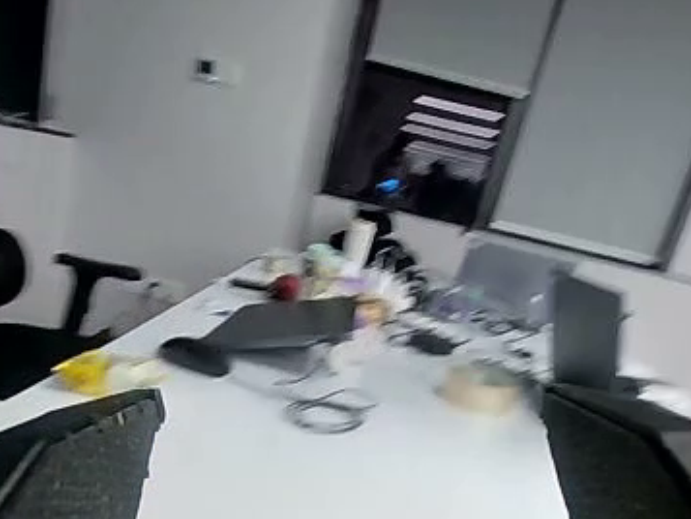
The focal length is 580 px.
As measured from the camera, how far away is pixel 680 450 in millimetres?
66

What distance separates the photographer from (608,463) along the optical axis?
0.245 ft

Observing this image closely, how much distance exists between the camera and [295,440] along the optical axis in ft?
2.043

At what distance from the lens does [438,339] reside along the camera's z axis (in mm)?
1184

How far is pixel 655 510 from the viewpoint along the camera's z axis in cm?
6.4

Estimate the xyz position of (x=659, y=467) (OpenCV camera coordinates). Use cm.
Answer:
(3.6, 2.4, 6.5)

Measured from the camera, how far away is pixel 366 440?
67.1cm

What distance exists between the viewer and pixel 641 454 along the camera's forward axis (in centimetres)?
6.8

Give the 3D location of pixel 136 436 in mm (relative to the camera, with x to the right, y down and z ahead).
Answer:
(-32, 27, 86)

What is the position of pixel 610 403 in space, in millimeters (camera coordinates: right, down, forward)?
(38, 21, 82)

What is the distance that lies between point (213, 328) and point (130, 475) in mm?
889

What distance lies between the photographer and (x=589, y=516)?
3.08 inches

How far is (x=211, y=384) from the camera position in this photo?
72.2cm
